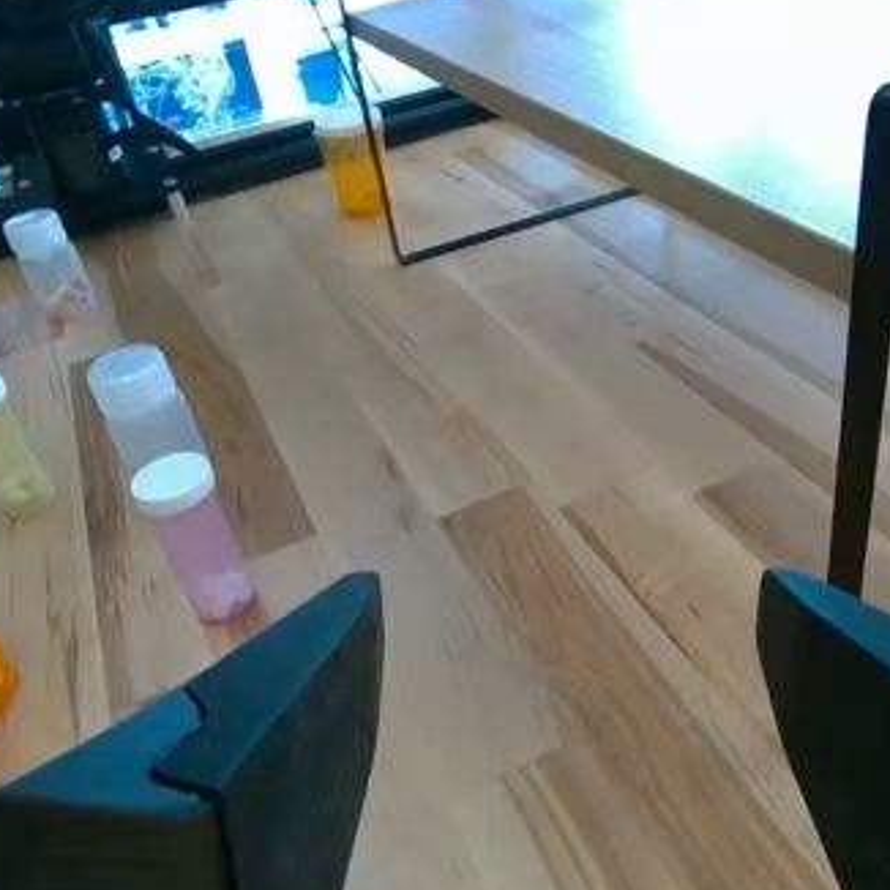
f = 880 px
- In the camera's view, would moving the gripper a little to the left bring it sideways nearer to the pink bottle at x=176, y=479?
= yes
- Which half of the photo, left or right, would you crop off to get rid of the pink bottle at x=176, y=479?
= left
